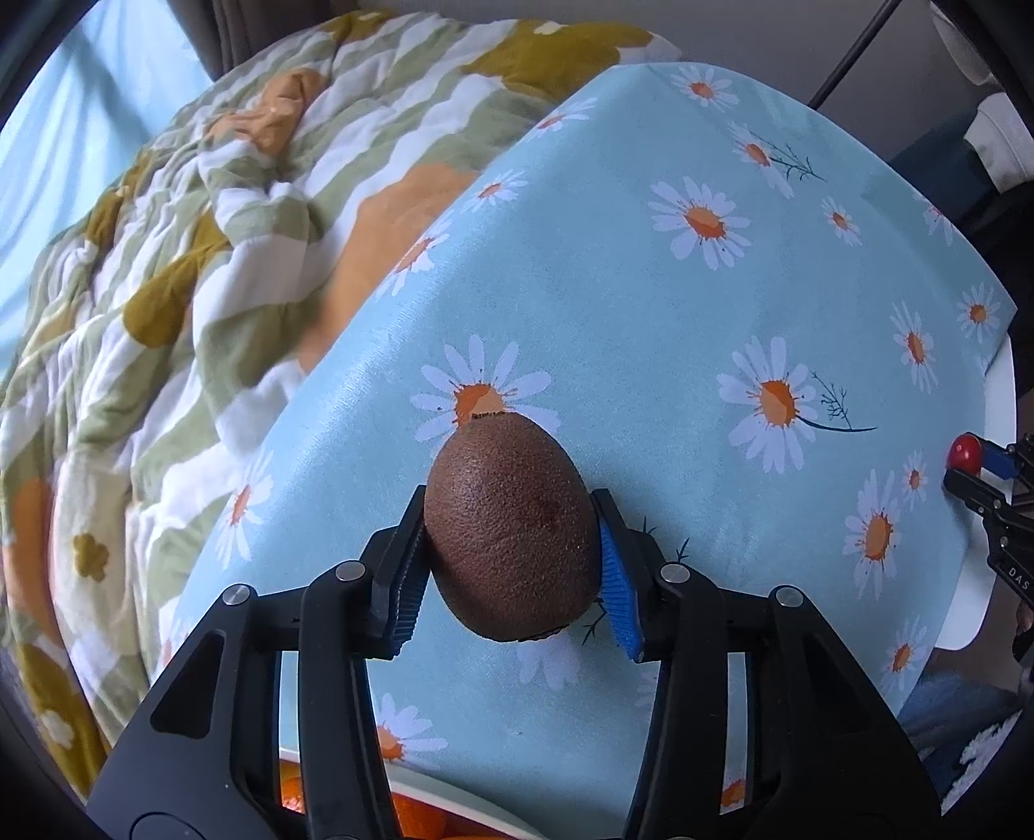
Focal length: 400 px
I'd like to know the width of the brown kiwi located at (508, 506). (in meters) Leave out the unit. 0.044
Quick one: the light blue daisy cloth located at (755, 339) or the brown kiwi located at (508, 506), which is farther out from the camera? light blue daisy cloth
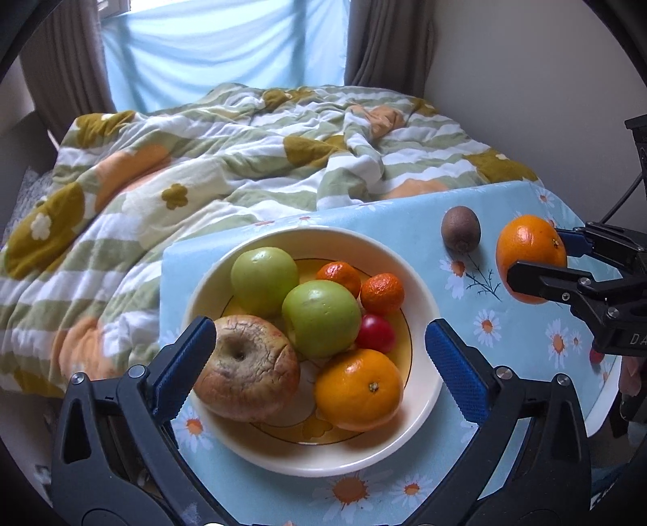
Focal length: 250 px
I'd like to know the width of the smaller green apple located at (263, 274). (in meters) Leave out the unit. 0.050
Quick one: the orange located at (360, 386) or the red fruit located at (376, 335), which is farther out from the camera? red fruit
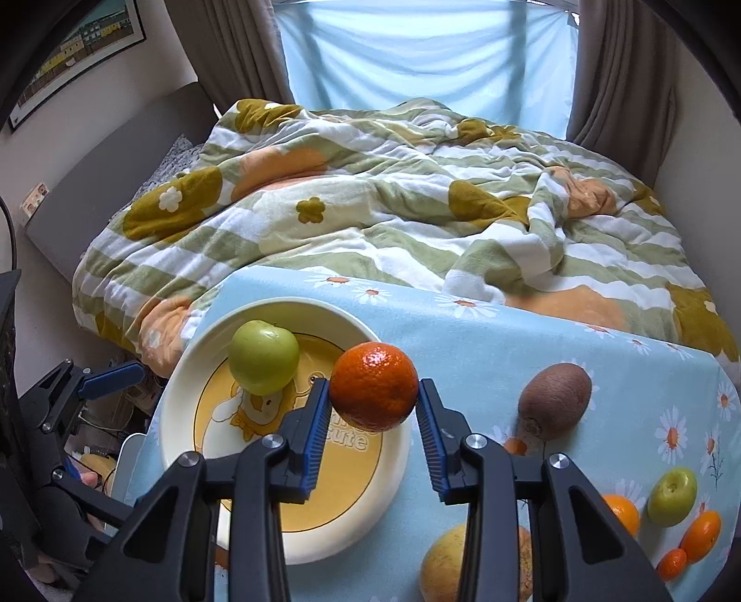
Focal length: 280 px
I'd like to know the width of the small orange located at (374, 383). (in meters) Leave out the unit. 0.035
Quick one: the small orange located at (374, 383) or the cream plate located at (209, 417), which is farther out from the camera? cream plate
